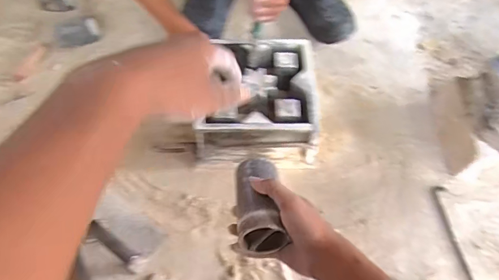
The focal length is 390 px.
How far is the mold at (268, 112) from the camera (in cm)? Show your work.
Opposite edges: (192, 124), (319, 124)
Real size ≈ 25.5 cm
Apparent size = 319 − 192 = 127 px
Depth = focal length × real size / apparent size = 390 × 25.5 / 127 = 78.3 cm
